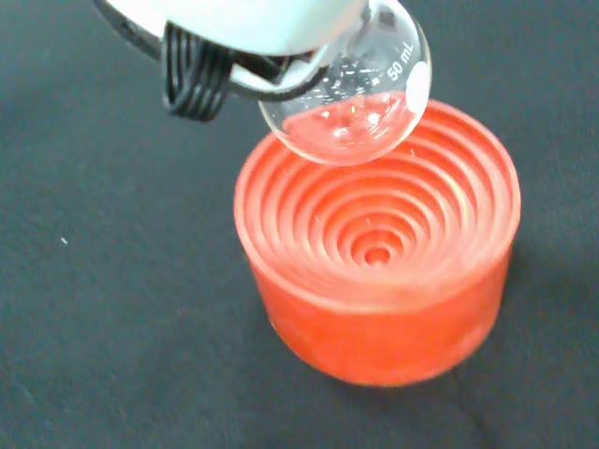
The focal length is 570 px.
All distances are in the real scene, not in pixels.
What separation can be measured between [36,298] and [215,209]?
0.085m

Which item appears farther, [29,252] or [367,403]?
[29,252]

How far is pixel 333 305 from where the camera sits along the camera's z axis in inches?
6.65

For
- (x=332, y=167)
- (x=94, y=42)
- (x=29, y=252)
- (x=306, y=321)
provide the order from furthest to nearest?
(x=94, y=42)
(x=29, y=252)
(x=332, y=167)
(x=306, y=321)

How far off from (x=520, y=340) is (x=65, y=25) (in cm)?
34.5

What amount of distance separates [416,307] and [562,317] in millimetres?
75

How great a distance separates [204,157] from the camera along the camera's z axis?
0.287 metres

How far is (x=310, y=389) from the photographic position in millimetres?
204

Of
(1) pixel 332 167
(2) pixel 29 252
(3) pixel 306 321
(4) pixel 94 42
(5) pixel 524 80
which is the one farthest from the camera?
(4) pixel 94 42

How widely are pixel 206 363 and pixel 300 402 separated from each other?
4.0 cm

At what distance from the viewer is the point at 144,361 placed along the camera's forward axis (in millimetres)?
220

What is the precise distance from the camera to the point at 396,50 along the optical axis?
0.159 meters

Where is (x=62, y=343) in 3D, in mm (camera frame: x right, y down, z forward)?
(-96, 47, 230)

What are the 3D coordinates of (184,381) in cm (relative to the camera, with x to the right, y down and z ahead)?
(-4.3, 5.8, 21.3)

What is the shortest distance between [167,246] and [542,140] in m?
0.176

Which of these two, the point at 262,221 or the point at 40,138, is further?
the point at 40,138

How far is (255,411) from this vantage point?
202mm

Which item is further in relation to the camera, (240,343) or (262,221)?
(240,343)

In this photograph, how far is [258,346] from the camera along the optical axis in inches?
8.55

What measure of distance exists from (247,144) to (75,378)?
135mm

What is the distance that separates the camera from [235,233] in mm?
254

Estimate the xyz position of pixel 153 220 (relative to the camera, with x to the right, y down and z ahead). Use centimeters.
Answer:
(-6.9, -0.2, 26.5)

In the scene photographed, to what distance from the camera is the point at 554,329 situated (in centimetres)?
20.6
